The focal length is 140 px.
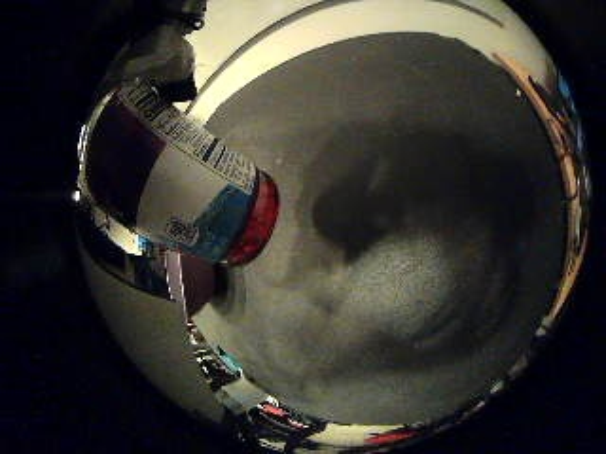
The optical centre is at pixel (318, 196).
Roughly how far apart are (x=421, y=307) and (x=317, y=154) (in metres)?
0.20

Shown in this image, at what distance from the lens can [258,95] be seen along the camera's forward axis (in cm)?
34.4

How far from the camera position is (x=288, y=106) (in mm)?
246

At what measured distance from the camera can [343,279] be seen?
0.12 m

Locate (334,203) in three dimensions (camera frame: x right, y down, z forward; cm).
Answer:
(0.5, 1.3, 14.9)

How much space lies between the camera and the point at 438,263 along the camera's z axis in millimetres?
94

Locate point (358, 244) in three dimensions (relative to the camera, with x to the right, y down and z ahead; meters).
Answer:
(0.027, 0.050, 0.126)

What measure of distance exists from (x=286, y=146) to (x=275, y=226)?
0.384 ft

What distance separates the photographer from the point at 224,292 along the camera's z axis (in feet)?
0.55

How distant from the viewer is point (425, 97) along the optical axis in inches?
5.72

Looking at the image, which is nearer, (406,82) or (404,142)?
(404,142)

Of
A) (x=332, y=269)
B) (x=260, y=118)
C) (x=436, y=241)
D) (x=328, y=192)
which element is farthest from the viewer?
(x=260, y=118)

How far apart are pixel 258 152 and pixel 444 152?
270mm

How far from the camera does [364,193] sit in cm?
14.0

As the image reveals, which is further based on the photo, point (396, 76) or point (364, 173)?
point (396, 76)

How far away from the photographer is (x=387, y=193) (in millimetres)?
132

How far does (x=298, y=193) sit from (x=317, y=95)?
0.593 feet

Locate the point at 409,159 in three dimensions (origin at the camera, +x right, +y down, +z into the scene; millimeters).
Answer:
(82, -32, 134)

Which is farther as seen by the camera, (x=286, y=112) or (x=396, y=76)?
(x=286, y=112)

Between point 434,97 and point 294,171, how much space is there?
0.21 m

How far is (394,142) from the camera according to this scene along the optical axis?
146mm

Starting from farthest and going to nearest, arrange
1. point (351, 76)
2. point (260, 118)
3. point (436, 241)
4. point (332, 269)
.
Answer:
point (260, 118) > point (351, 76) > point (332, 269) > point (436, 241)

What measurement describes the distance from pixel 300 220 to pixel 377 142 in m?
0.12
